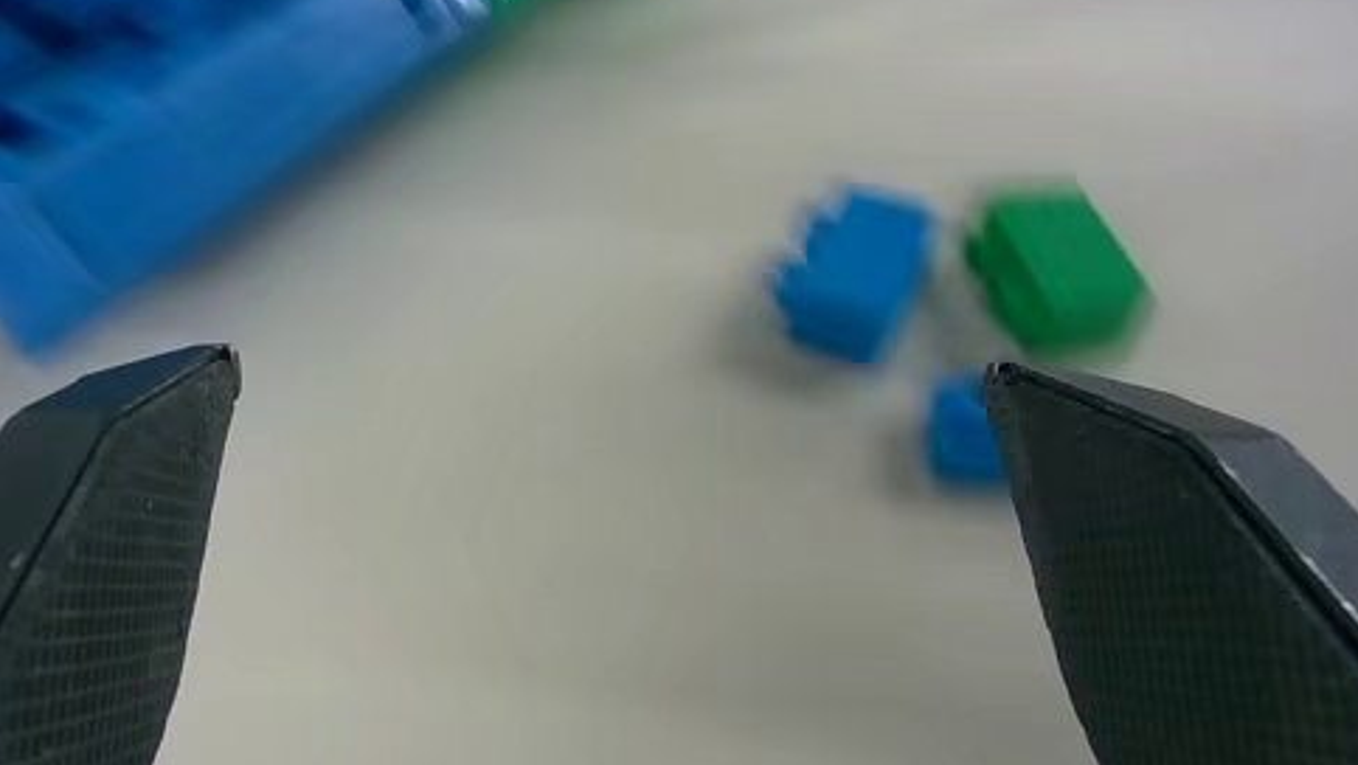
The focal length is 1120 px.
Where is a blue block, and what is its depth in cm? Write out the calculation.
Pixel: (847, 296)
Edge pixels: (806, 246), (913, 303)
Size in pixels = √((913 − 806)² + (303 − 246)²) = 121 px
Real size ≈ 2.3 cm
Depth = focal length × real size / size in pixels = 1120 × 2.3 / 121 = 21.3 cm
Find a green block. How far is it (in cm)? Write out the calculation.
Pixel: (1064, 288)
Edge pixels: (999, 197), (1102, 341)
Size in pixels = √((1102 − 999)² + (341 − 197)²) = 177 px
Real size ≈ 3.3 cm
Depth = focal length × real size / size in pixels = 1120 × 3.3 / 177 = 20.9 cm
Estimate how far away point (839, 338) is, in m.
0.206
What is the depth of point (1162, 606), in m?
0.074
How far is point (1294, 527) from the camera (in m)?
0.067
